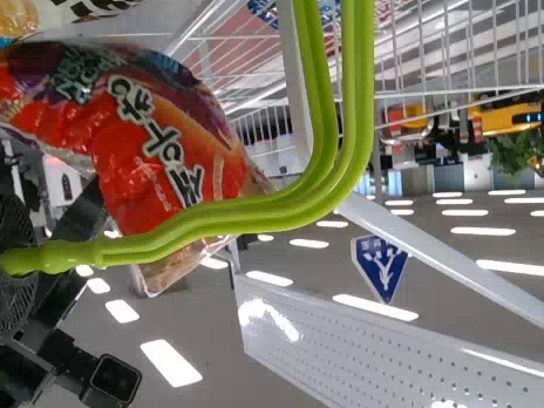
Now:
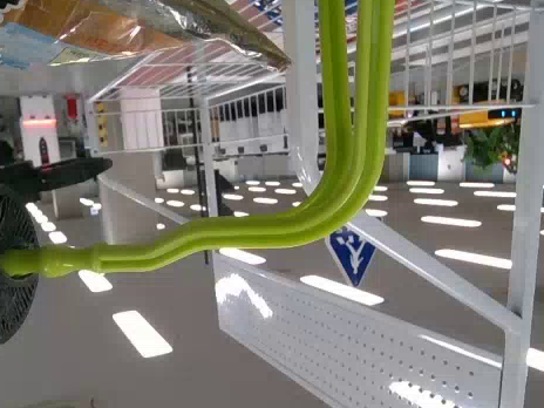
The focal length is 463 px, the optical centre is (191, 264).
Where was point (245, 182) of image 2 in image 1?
hidden
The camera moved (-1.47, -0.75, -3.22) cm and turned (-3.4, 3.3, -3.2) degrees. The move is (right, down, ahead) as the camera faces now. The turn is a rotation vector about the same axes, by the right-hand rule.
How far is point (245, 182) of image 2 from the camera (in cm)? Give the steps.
Same point in image 1: hidden, so can't triangulate
Depth ≈ 887.2 cm
